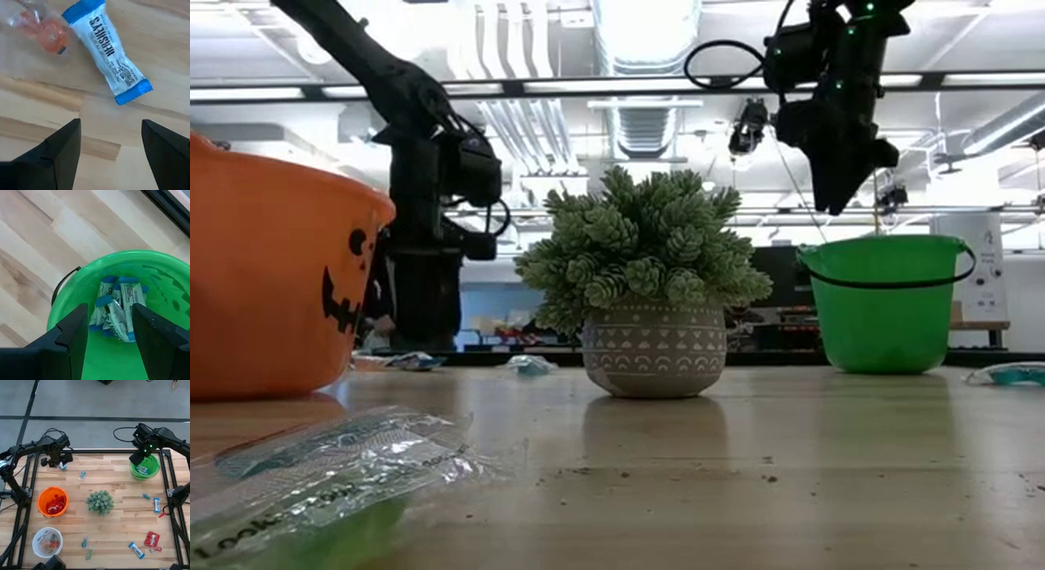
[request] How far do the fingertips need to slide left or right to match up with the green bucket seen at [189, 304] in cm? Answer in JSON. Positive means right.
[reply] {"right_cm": 8.9}
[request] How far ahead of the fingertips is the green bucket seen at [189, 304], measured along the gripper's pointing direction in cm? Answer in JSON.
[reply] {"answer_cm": 7.2}
